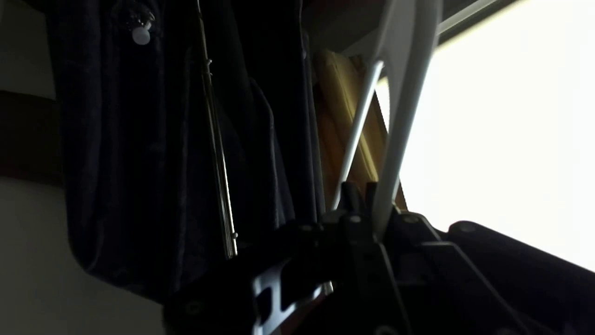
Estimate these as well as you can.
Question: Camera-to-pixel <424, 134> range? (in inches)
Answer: Pixel <424, 134> sits about 49.6 inches away.

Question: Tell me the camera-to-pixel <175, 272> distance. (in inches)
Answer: Estimated at 18.1 inches.

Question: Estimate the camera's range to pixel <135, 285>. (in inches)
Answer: Looks like 18.1 inches.

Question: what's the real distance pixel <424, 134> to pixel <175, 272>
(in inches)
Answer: Straight line: 41.4 inches.

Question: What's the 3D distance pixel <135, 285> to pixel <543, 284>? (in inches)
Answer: They're about 18.9 inches apart.

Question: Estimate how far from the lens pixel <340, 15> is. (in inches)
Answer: Maybe 54.7 inches.

